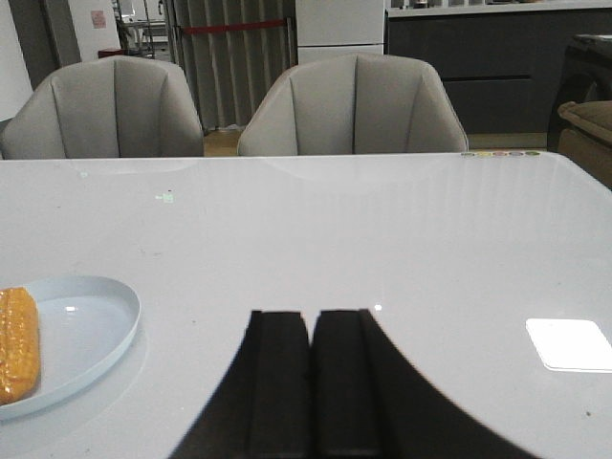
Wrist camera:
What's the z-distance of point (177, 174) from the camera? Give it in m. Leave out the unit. 0.845
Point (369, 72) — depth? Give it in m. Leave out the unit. 1.033
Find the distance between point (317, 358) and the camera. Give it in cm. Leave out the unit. 9.4
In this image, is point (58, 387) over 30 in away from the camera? no
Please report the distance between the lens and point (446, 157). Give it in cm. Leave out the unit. 86.6
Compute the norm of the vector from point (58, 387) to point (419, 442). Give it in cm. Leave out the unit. 35.7
